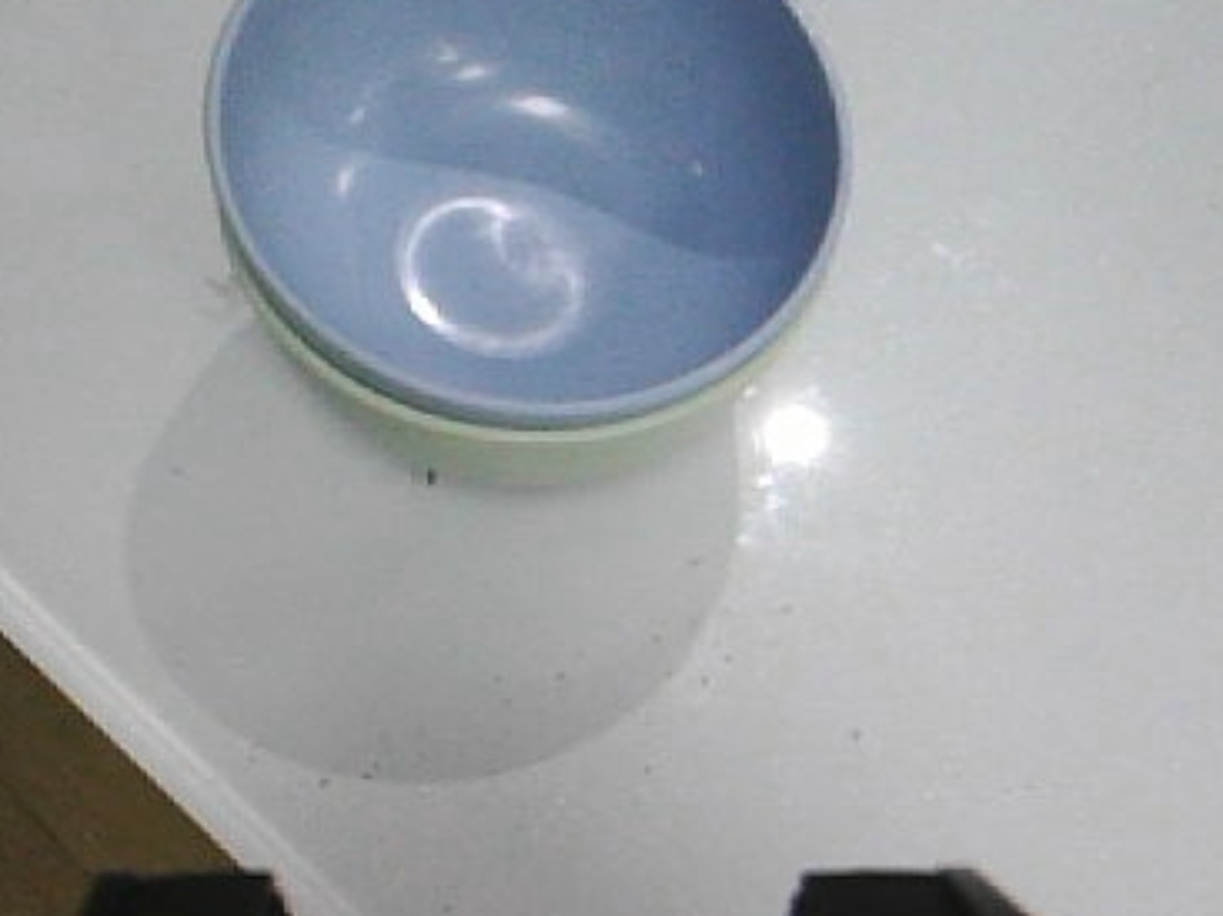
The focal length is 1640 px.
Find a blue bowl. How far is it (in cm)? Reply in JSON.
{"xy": [529, 142], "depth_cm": 40.6}
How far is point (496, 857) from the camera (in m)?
0.35
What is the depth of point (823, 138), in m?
0.36
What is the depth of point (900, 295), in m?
0.42
